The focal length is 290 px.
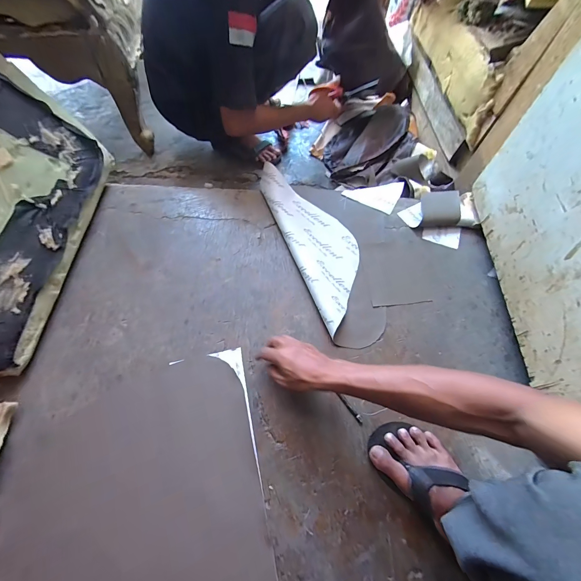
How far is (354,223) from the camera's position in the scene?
736 mm

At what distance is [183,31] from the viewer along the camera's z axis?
65.3 centimetres

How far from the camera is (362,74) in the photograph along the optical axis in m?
0.874

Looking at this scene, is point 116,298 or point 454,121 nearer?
point 116,298

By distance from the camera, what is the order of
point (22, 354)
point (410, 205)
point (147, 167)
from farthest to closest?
point (147, 167) → point (410, 205) → point (22, 354)

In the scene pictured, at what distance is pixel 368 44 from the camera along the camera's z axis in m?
0.829

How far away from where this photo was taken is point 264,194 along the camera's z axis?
76.6 cm

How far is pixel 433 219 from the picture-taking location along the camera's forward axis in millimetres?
789

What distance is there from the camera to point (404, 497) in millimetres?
499

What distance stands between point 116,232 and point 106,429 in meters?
0.432

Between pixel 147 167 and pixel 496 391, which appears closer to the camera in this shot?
pixel 496 391

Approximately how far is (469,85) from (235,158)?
2.302ft

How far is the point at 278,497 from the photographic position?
497mm

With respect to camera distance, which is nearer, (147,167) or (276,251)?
(276,251)

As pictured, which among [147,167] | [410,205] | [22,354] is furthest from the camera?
[147,167]

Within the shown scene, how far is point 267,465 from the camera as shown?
515mm

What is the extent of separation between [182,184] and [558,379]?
1.058m

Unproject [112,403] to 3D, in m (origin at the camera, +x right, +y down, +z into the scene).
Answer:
(-0.330, 0.210, 0.548)

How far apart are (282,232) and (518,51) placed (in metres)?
0.655

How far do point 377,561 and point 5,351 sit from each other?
716 millimetres

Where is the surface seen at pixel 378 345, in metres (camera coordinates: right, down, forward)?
(0.184, 0.114, 0.615)

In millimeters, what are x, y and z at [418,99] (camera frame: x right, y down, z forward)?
(456, -679, 1047)

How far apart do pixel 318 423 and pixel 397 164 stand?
791 mm
